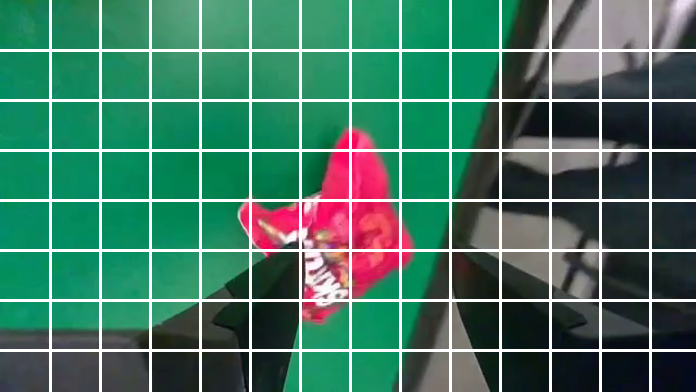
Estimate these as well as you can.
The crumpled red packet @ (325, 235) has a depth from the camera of 5.6 in.
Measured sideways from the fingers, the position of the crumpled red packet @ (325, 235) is 0.8 in to the left.
